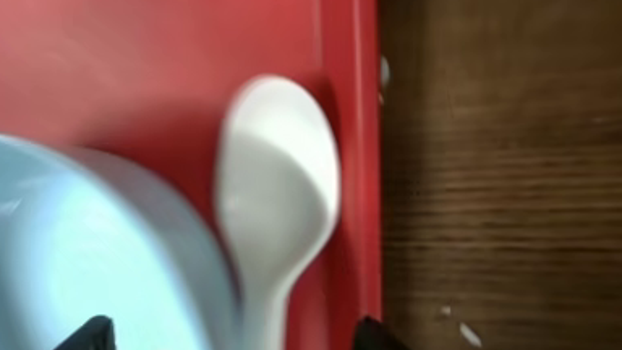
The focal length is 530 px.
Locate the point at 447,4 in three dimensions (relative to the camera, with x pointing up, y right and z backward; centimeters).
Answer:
(3.9, 3.1, -12.4)

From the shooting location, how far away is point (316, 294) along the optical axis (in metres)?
0.137

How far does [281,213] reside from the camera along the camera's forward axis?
12.8cm

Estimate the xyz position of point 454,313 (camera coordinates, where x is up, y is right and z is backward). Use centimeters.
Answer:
(-3.4, 3.5, -14.0)

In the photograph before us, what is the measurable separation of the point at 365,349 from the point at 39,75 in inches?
4.70

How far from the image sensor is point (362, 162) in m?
0.132

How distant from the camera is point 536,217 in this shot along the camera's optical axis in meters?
0.131

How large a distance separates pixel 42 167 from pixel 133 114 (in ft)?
0.093

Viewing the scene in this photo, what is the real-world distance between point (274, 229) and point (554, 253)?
65 mm

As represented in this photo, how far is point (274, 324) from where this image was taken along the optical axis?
131mm

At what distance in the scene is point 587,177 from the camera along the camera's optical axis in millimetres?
128

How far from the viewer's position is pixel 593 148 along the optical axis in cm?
12.6

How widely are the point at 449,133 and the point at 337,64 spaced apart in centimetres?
3.1

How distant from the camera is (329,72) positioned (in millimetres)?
130

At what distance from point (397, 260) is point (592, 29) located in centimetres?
6.8

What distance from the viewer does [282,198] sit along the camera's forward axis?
0.129 m

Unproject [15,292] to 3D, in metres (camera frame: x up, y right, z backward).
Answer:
(-0.035, -0.086, -0.144)
